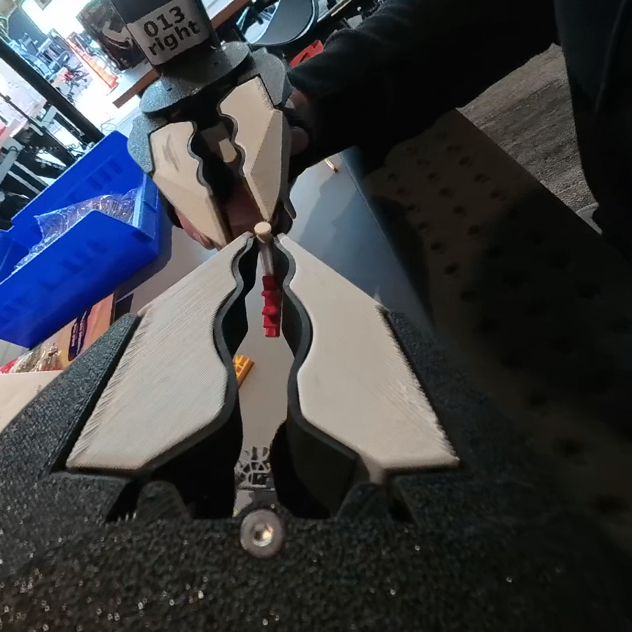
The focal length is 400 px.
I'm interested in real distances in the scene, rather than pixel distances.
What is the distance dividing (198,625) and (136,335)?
0.186 ft

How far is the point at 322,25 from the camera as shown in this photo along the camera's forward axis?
423 mm

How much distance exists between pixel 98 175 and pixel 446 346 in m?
0.575

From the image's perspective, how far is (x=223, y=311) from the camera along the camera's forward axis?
0.093 m

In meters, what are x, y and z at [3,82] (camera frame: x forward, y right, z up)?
(2.386, -2.200, 1.646)

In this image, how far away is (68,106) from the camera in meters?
1.230

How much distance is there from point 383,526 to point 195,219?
0.134 meters

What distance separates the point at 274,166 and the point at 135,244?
1.189 ft

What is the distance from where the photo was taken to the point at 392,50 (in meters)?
0.278

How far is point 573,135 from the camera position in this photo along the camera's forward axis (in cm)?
113.8

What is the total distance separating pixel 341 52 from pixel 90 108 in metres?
5.178

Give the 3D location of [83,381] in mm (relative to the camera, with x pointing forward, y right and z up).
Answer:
(74, -46, -12)

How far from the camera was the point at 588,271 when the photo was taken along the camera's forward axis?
0.215m

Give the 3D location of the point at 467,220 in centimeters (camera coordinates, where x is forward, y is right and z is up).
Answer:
(26.3, 9.5, 6.5)

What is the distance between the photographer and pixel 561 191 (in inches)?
41.86

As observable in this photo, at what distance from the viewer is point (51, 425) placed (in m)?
0.067

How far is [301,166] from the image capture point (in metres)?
0.293
